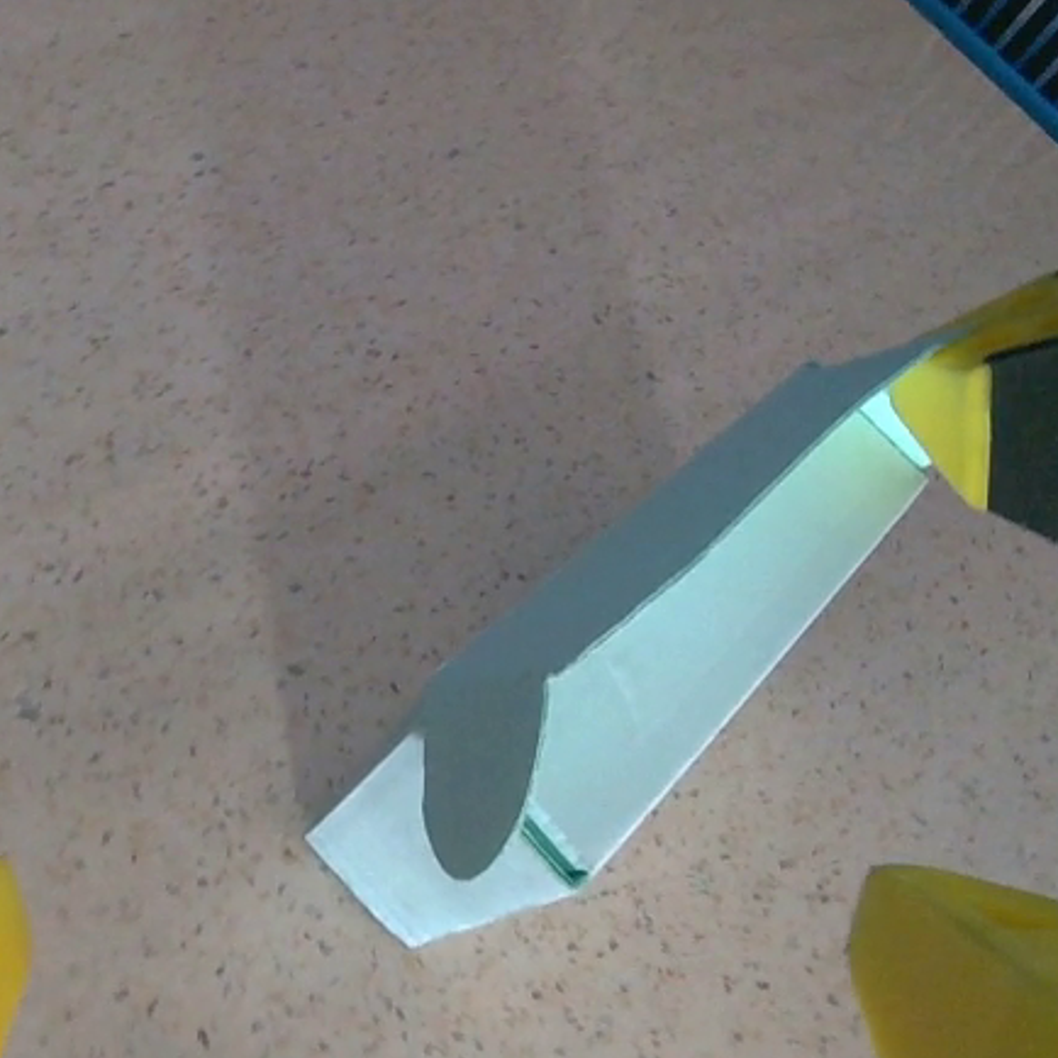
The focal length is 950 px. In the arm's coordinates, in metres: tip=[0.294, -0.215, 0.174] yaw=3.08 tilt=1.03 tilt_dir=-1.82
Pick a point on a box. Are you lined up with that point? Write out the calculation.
Box: at (691, 625)
Going straight down, the gripper lands at: (233, 1025)
Gap right in the picture ≈ 0.071 m
Gap up in the picture ≈ 0.068 m
Picture right, in the arm's axes = (cos(yaw), sin(yaw)) = (cos(3.08), sin(3.08)) = (-0.998, 0.062)
Picture up, in the arm's axes = (-sin(yaw), cos(yaw)) = (-0.062, -0.998)
Move = gap right * picture right + gap up * picture up = 0.071 * (-0.998, 0.062) + 0.068 * (-0.062, -0.998) = (-0.075, -0.063) m
New position = tip + move = (0.294, -0.215) + (-0.075, -0.063) = (0.219, -0.278) m
Length of the move = sqrt((-0.075)^2 + (-0.063)^2) = 0.098 m
Lined up (within 0.02 m)? 0.098 >= 0.02, so no
